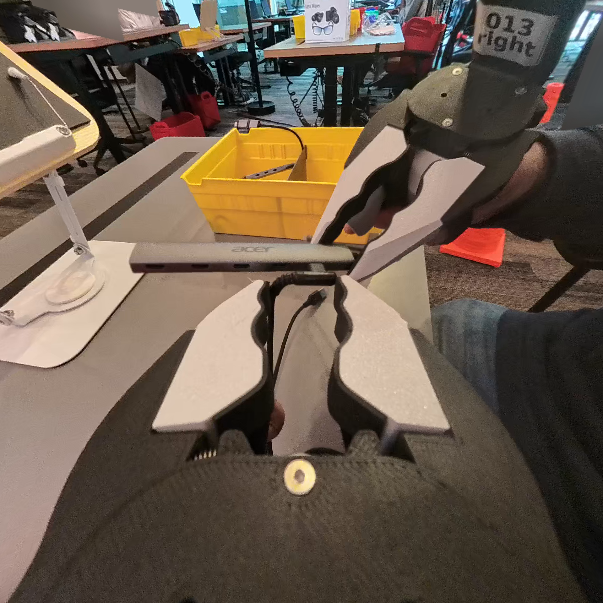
Q: What's the z-distance of the spot at pixel x=8, y=472 from the camera in millimeters?
A: 227 millimeters.
Q: Is the spot at pixel x=83, y=415 further back in the scene than the spot at pixel x=100, y=52? True or false?
A: False.
Q: Please determine whether the spot at pixel x=88, y=385 is closer to the camera than the spot at pixel x=240, y=317. True or false?
A: False.
Q: what depth is the spot at pixel x=144, y=240 at
In millimeters, please.
A: 446 millimeters.
Q: Depth reading at the spot at pixel x=312, y=374 in millimeters?
A: 270 millimeters.
Q: how far apart the spot at pixel x=312, y=374 and the spot at pixel x=144, y=240
In millimeters, please.
A: 385 millimeters.
Q: distance the spot at pixel x=240, y=317 and the spot at pixel x=88, y=385
In millimeters, please.
A: 289 millimeters.
